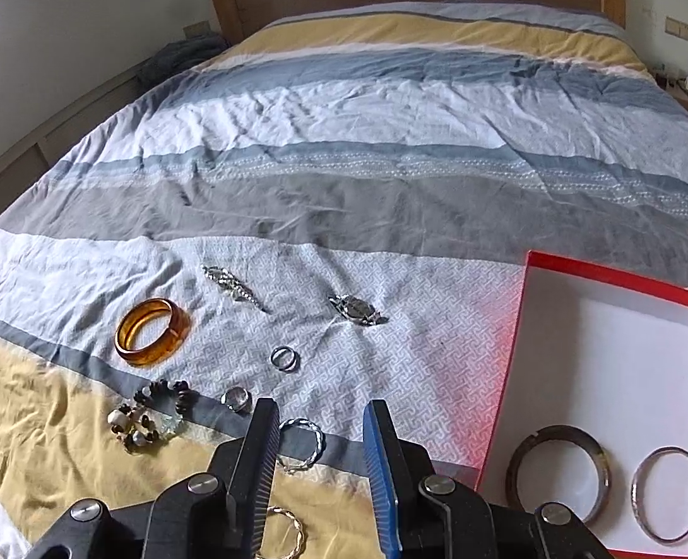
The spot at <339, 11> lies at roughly 121 centimetres from the camera.
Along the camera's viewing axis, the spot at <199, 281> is 39 centimetres out.
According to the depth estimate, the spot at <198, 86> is 112 centimetres from the camera.
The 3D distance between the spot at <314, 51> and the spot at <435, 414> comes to 123 centimetres.
